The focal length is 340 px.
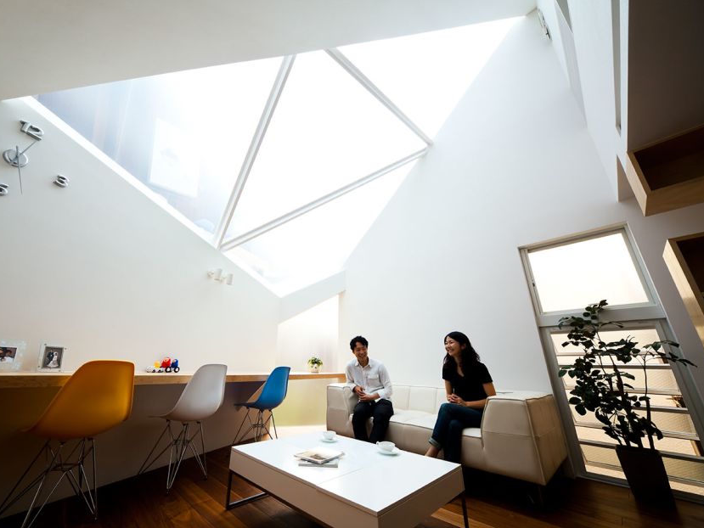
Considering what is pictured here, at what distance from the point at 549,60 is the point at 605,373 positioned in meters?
3.25

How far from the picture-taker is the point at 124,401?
2.09 m

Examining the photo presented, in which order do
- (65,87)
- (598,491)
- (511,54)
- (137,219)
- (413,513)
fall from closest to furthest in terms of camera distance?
1. (413,513)
2. (65,87)
3. (598,491)
4. (137,219)
5. (511,54)

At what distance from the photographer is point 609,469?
2.90 m

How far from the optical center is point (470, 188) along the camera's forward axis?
166 inches

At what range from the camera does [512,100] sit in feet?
13.4

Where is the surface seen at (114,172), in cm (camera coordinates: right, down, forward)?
(-229, -88, 304)

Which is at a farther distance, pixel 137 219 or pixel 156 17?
pixel 137 219

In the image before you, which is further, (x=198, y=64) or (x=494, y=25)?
(x=494, y=25)

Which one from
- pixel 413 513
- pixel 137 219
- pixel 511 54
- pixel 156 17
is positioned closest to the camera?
pixel 413 513

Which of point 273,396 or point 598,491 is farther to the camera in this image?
point 273,396

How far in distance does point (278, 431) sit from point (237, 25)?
166 inches

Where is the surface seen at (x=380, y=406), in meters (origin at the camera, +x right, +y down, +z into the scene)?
(0.25, 1.35, 3.21)

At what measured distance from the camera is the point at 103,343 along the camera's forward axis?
2.79 metres

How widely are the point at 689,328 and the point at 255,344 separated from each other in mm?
4198

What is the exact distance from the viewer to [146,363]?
3.06 meters

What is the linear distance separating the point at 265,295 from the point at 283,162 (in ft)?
6.08

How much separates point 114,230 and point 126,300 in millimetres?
682

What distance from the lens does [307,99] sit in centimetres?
356

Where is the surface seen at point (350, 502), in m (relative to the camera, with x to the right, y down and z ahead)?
(-0.02, 1.05, 1.48)

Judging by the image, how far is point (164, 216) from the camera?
3437mm

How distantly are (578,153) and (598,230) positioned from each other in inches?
31.2

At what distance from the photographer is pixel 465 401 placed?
9.61 ft
